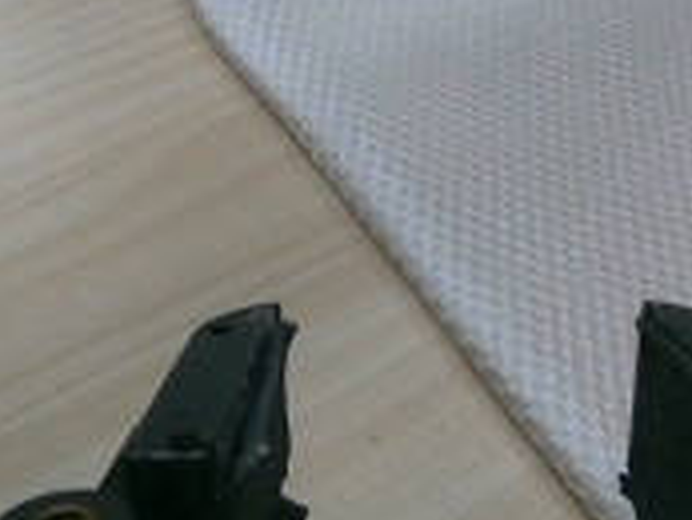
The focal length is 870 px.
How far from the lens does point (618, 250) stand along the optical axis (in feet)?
0.610

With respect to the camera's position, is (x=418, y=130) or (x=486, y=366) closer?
(x=486, y=366)

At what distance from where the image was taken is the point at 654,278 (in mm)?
181

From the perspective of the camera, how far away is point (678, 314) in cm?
9.3

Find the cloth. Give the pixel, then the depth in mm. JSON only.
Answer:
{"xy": [586, 110], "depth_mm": 210}

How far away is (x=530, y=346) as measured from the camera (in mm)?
168

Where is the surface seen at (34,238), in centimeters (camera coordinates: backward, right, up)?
(-18.1, -6.3, 0.4)

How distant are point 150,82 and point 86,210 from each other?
41mm

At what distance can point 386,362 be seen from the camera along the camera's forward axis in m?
0.167

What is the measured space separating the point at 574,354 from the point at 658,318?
0.259ft

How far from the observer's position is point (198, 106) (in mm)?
207

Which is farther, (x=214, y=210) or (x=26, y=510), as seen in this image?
(x=214, y=210)

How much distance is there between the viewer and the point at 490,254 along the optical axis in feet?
0.597

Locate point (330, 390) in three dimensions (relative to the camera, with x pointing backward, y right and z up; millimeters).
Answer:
(-163, -3, -25)

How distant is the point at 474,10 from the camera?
23.3 centimetres

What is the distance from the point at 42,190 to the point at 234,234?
1.67 inches

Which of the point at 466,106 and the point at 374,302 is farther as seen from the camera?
the point at 466,106

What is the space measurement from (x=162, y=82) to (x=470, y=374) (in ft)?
0.338
